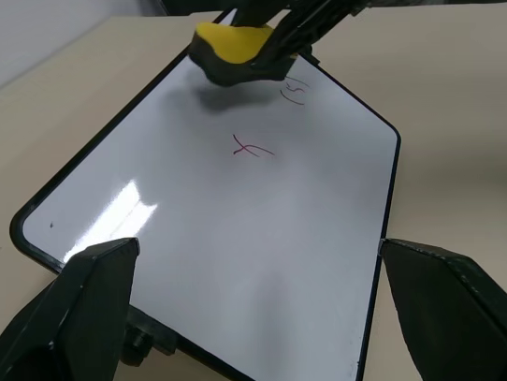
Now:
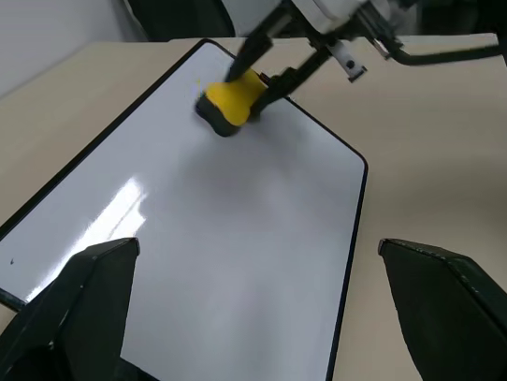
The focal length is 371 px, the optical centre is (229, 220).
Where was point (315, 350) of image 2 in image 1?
[348, 329]
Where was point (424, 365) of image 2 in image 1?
on the gripper
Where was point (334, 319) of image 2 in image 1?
[367, 299]
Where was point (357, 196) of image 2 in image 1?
[389, 173]
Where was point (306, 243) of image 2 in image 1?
[338, 220]
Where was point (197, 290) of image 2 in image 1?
[229, 265]
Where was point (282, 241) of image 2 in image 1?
[313, 217]
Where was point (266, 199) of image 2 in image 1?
[297, 174]
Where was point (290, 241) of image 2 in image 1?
[322, 217]
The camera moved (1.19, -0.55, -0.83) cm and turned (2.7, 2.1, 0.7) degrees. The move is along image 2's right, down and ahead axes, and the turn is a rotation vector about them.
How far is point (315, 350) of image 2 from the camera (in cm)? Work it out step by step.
Match in image 1: (348, 329)
Lens distortion: small
Corrected for the turn = (348, 329) rotated by (-2.7, -2.1, -0.7) degrees = (336, 346)
Shift in x = 336 - 315 = 21 px
Pixels from centre = 336 - 229 = 107 px
Depth = (focal length * move right - pixels from centre * move ahead) / shift = (371 * 1.19 - 107 * (-0.83)) / 21 = (441.49 - (-88.81)) / 21 = 530.3 / 21 = 25.3 cm
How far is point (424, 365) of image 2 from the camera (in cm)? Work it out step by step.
Match in image 1: it moves with the camera, so can't triangulate
Depth by eye: about 8.2 cm
